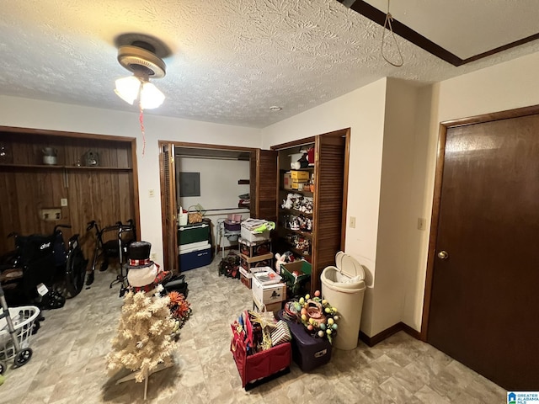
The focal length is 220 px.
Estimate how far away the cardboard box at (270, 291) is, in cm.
230.9
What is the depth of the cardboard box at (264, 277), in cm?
246.5
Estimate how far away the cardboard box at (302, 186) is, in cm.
301.8
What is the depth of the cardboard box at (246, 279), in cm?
312.7
